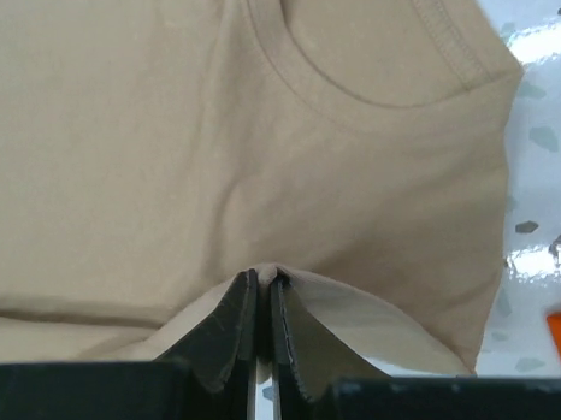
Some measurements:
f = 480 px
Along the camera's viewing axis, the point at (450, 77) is 243 mm out.
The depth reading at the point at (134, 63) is 303 mm.
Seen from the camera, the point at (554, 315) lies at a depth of 243 mm.
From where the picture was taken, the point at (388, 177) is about 262 mm away.
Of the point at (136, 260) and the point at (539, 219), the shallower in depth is the point at (539, 219).
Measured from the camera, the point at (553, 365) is 250 mm away.
